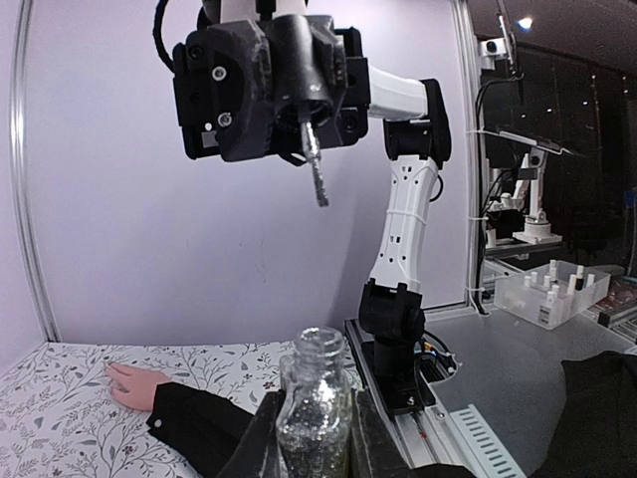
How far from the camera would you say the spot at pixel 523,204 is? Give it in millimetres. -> Approximately 1116 mm.
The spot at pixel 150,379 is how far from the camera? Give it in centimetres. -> Looks like 44.6 cm.
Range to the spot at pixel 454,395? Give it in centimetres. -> It's 41.5 cm away.
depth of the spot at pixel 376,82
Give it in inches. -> About 13.3 in from the camera.
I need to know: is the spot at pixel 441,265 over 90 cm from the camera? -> Nope.
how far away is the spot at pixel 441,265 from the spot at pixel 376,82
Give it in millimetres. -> Estimated: 474 mm.
